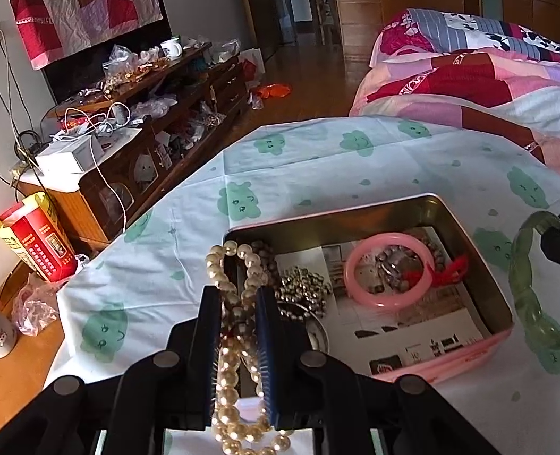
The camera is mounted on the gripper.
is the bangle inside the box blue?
no, the bangle in the box is pink.
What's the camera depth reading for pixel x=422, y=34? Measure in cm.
Approx. 106.7 centimeters.
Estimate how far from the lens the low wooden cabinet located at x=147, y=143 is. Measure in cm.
Approx. 125.4 centimeters.
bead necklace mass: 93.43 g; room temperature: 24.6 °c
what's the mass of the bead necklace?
93.43 g
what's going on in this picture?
a black gripper is holding a string of gold-coloured beads over an open box of jewellery on a bed with a leaf-patterned sheet, with a cluttered wooden cabinet behind.
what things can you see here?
gripper, bead necklace, box of jewellery, bangles, patterned sheet, bedding, wooden cabinet, red and yellow container, plastic bags
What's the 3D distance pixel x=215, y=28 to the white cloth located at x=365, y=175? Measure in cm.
Approx. 247.7 centimeters.
